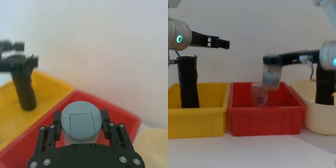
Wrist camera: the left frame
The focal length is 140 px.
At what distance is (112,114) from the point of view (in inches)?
13.24

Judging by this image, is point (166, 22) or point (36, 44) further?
point (36, 44)

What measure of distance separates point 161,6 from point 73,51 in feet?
0.80

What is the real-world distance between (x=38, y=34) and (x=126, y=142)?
0.45 m

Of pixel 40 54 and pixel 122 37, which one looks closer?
pixel 122 37

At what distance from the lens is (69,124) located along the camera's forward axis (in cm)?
14.5

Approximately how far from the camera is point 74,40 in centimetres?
40.4

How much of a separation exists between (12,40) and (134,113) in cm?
54.8

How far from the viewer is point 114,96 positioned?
41.5 centimetres

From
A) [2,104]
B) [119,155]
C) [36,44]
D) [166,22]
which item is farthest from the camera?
[36,44]

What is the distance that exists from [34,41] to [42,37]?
48 millimetres

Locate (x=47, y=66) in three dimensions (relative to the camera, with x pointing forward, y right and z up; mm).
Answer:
(516, -137, 66)

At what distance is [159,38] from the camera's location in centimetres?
29.0

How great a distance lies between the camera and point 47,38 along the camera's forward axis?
455 millimetres

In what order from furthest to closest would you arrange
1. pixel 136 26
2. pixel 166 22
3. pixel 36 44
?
pixel 36 44
pixel 136 26
pixel 166 22

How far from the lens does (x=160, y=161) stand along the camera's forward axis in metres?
0.30

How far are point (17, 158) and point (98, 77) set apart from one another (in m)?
0.28

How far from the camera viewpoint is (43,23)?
1.435 feet

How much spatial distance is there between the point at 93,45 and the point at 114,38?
6.2cm

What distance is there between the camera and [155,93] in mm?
346

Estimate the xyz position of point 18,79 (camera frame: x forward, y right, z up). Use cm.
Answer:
(31.6, -15.5, 1.1)

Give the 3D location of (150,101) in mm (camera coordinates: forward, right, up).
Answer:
(363, 169, -45)
